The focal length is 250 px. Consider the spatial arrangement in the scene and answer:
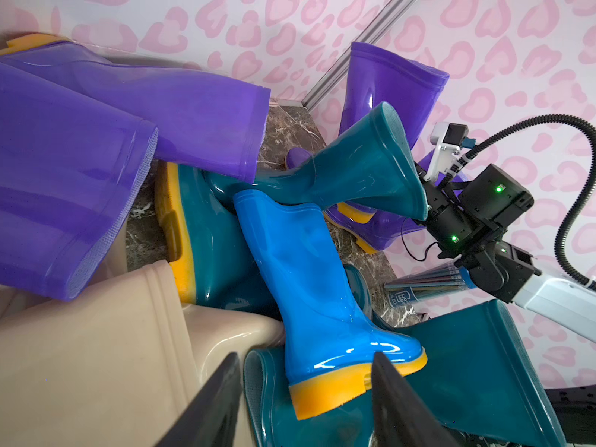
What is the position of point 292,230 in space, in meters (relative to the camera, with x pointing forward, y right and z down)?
(0.367, -0.008, 0.010)

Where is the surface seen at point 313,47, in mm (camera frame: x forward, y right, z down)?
(594, 37, -392)

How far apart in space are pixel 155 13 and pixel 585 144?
815 mm

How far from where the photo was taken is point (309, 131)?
0.72 metres

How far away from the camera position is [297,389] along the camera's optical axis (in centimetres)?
24.5

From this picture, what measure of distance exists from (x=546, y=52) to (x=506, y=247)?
433 millimetres

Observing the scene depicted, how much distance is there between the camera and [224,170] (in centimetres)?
28.9

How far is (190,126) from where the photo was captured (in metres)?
0.29

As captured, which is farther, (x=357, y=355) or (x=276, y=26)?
(x=276, y=26)

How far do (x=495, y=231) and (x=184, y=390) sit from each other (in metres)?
0.40

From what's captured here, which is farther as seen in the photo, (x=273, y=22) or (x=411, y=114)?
(x=273, y=22)

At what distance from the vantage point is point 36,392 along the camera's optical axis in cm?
15.3

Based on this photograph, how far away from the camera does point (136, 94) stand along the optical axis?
0.28 m

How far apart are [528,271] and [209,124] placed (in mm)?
444

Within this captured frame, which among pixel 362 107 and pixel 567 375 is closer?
pixel 362 107

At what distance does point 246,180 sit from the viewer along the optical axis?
11.82 inches

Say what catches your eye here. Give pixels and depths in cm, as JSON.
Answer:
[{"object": "blue boot", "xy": [316, 278], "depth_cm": 32.4}, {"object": "beige boot", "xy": [72, 349], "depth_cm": 16.8}]

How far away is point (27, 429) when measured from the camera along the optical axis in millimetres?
147
